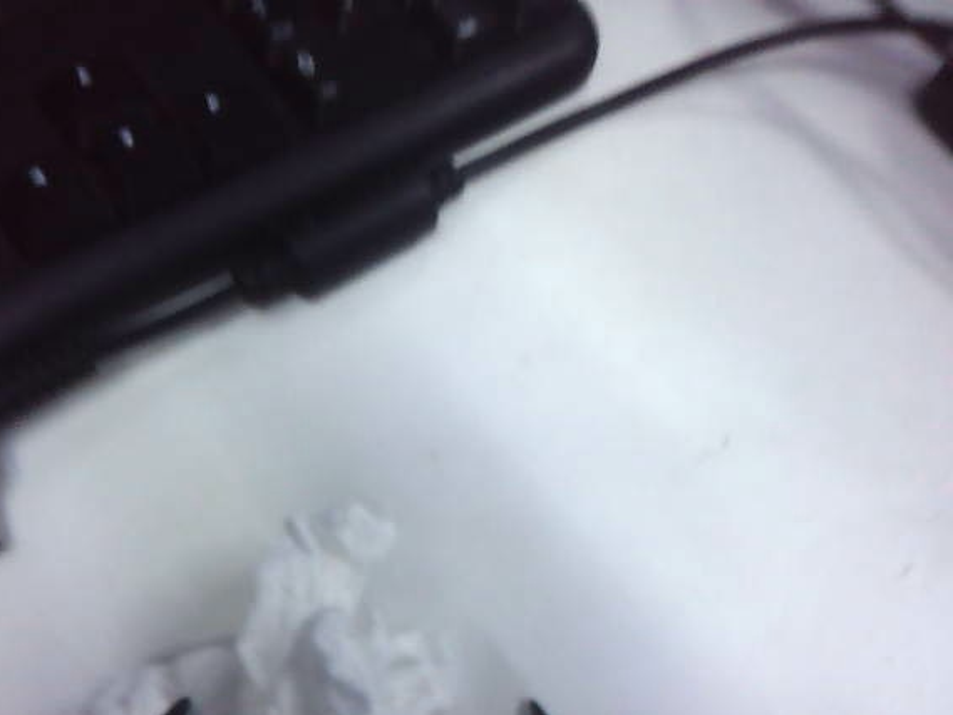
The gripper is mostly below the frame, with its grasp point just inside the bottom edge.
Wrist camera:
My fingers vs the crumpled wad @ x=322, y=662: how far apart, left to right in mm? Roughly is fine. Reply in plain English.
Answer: It comes to 6 mm to the left.
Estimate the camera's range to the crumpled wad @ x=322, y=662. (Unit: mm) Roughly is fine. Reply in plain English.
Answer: I'd estimate 108 mm.
